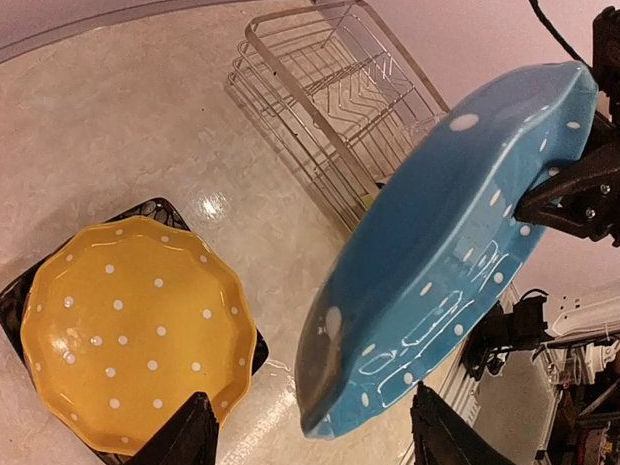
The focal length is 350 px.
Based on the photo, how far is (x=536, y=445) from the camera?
68.2 cm

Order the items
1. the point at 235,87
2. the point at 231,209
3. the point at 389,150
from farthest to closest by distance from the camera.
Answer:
the point at 389,150
the point at 235,87
the point at 231,209

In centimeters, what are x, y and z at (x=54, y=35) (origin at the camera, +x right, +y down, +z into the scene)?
(-30.6, -23.6, 29.9)

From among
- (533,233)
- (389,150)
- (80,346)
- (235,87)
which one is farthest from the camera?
(389,150)

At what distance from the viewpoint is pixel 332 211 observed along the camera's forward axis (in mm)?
473

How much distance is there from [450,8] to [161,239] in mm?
627

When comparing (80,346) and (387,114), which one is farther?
(387,114)

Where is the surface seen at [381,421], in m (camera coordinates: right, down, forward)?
(0.095, 0.251, 0.418)

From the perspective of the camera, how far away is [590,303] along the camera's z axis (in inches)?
16.90

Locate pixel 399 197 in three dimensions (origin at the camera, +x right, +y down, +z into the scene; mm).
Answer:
(21, -8, 82)

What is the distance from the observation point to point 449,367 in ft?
1.747

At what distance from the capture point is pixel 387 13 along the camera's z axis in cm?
61.0

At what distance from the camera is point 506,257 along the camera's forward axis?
0.200 m

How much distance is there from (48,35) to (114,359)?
0.376 meters

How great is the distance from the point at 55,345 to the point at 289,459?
264mm

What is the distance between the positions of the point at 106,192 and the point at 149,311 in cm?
12.8

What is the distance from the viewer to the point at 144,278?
272 millimetres

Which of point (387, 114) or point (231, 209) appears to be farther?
point (387, 114)

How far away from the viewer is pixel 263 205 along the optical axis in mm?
410

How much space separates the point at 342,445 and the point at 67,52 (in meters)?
0.569

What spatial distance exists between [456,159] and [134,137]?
35.0 cm

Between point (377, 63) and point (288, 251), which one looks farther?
point (377, 63)

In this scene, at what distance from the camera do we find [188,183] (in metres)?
0.360
